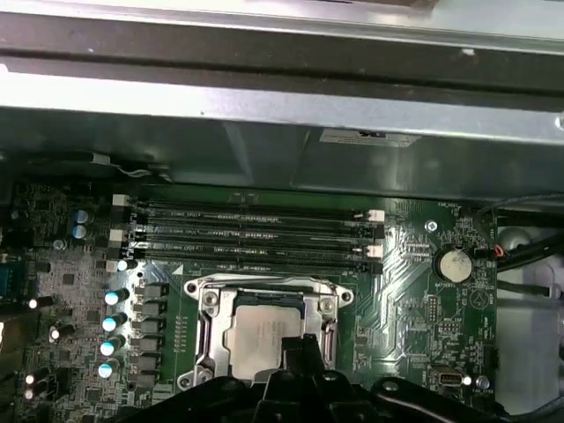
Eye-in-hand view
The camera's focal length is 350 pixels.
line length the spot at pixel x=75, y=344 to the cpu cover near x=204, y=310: 0.080 m
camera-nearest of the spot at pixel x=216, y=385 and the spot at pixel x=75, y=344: the spot at pixel x=216, y=385
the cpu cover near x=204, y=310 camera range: 0.208 m
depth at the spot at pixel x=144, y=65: 0.068 m
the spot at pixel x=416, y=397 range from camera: 0.104 m
